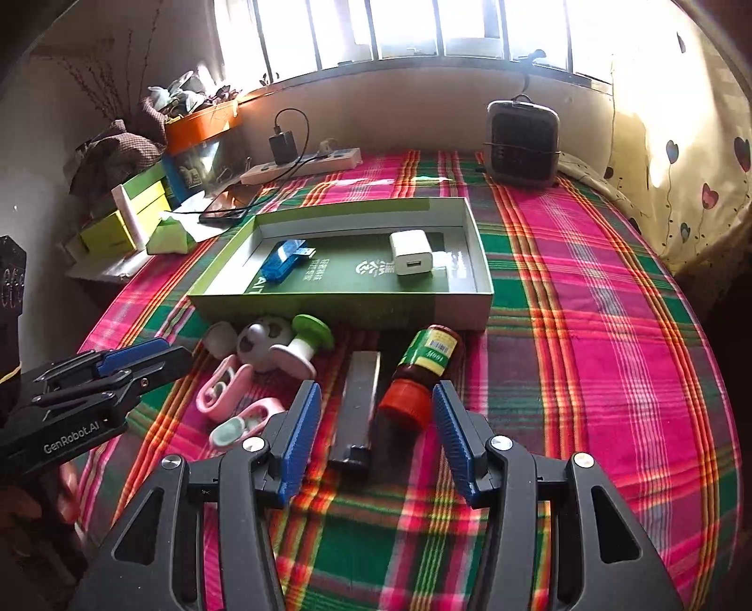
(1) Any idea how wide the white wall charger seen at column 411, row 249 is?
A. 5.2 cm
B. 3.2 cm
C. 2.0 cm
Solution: B
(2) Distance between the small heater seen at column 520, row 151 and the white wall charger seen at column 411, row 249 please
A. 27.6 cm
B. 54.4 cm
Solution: A
